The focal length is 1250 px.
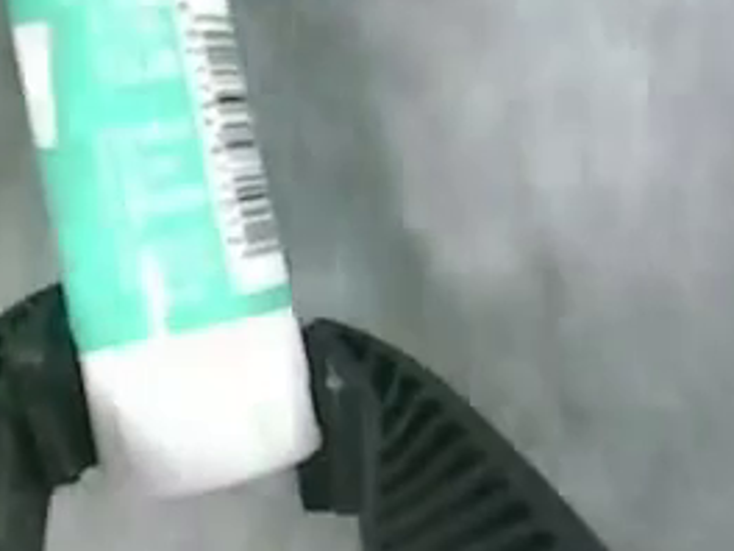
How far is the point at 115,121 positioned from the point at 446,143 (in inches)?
1.94

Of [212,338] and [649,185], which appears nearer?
[212,338]

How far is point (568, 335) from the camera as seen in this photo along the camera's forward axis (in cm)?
15.7

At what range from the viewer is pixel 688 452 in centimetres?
16.1

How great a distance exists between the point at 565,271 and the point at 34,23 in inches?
2.84

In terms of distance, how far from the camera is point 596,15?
151 mm

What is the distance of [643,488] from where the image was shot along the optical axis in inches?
6.32

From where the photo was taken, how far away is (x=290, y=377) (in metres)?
0.12

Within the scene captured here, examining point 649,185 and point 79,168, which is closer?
point 79,168

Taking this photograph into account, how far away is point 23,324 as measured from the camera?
0.400 ft

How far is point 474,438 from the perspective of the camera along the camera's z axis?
0.11m

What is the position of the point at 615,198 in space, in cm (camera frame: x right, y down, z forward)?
(3.0, -0.9, 15.5)

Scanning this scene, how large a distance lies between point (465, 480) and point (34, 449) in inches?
1.51

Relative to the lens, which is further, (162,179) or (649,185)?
(649,185)

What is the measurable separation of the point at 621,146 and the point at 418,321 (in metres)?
0.03

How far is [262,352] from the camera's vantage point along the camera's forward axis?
0.12 meters

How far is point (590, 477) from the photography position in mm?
159

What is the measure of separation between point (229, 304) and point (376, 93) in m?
0.04

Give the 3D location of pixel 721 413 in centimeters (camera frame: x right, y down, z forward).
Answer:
(4.3, 1.7, 16.1)

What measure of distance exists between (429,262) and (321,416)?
0.113 feet

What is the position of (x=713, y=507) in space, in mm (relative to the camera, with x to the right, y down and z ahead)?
(42, 28, 162)
